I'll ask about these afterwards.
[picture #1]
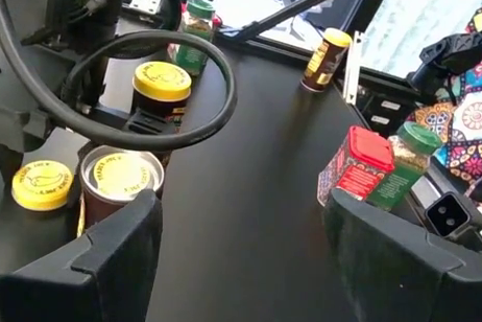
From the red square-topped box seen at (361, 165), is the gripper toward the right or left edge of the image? left
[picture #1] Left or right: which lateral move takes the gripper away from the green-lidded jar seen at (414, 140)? left
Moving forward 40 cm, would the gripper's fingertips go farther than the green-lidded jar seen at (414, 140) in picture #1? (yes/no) yes
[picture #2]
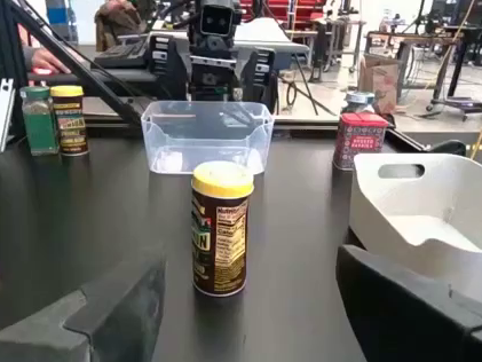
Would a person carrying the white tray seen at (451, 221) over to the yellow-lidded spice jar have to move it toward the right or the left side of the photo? left
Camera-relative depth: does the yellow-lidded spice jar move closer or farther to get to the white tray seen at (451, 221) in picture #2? farther
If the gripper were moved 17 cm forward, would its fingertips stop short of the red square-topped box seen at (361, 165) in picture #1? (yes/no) yes
